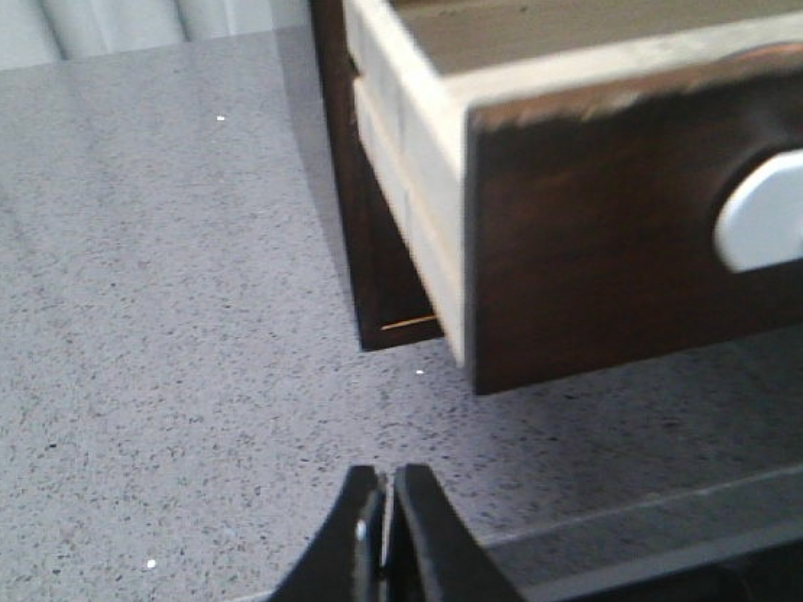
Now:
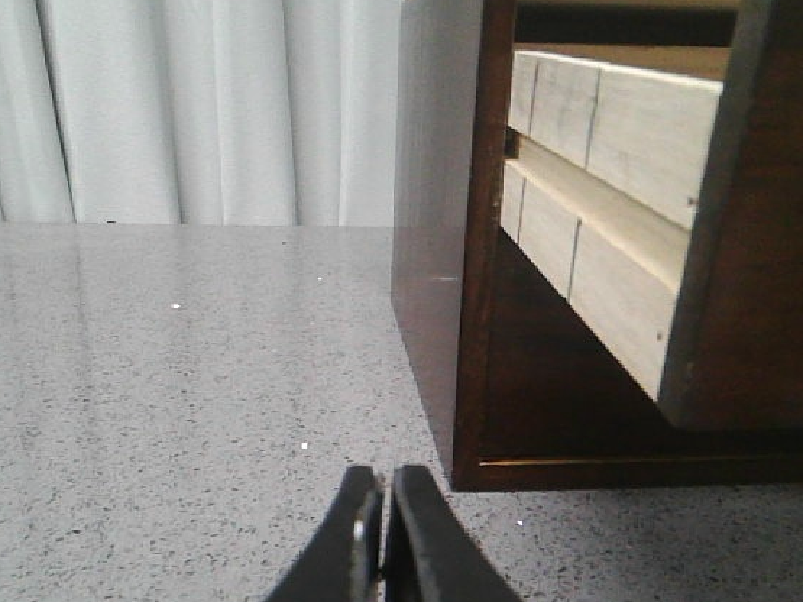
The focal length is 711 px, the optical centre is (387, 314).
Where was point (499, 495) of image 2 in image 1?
[403, 348]
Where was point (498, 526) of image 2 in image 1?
[402, 378]
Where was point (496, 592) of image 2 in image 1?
on the gripper
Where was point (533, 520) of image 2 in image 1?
[430, 367]
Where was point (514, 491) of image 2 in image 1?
[414, 342]
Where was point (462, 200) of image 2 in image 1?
[323, 112]
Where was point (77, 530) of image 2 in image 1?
[53, 444]
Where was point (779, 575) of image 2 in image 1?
[620, 384]
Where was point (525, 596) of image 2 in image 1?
[424, 441]
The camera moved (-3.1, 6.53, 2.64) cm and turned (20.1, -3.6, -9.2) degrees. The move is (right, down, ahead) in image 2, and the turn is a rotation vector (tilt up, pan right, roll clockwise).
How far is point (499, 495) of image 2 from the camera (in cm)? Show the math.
Match in image 1: (403, 348)
Lens distortion: small
Without the rotation = (403, 348) rotated by (-20.1, 3.6, 9.2) degrees = (424, 619)
Shift in y = 619 − 495 = 124 px
Pixels from centre = 619 − 314 = 305 px
Depth = (focal length × move down − pixels from centre × move ahead) ÷ shift = (711 × 6.53 − 305 × 2.64) ÷ 124 = (4642.83 − 805.2) ÷ 124 = 3837.63 ÷ 124 = 30.9 cm
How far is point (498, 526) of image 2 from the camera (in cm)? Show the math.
Match in image 1: (402, 378)
Lens distortion: small
Without the rotation = (402, 378) rotated by (-20.1, 3.6, 9.2) degrees = (418, 654)
Shift in y = 654 − 526 = 128 px
Pixels from centre = 654 − 314 = 340 px
Depth = (focal length × move down − pixels from centre × move ahead) ÷ shift = (711 × 6.53 − 340 × 2.64) ÷ 128 = (4642.83 − 897.6) ÷ 128 = 3745.23 ÷ 128 = 29.3 cm
